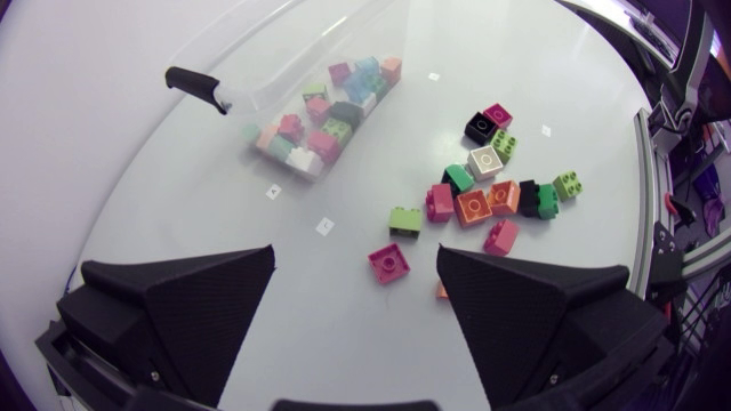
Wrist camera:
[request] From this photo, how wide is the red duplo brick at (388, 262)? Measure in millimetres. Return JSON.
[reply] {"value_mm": 35}
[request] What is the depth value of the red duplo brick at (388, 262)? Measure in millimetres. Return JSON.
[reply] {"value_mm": 249}
